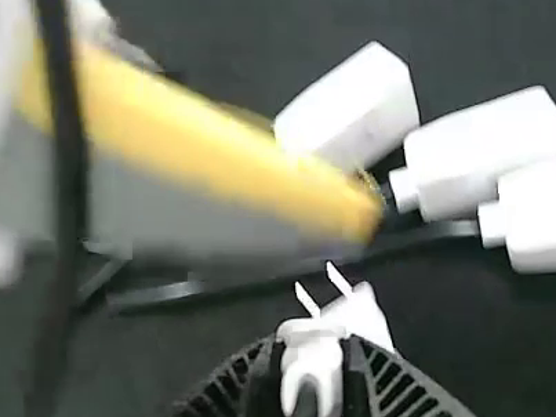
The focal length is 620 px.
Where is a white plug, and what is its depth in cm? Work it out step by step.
Location: (457, 156)
Edge pixels: (455, 113), (496, 194)
Apparent size = √((496 − 455)² + (194 − 113)²) = 91 px
Real size ≈ 3.0 cm
Distance = focal length × real size / apparent size = 620 × 3.0 / 91 = 20.4 cm
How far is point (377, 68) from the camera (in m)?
0.216
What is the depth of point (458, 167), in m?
0.197
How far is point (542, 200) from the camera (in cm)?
19.3
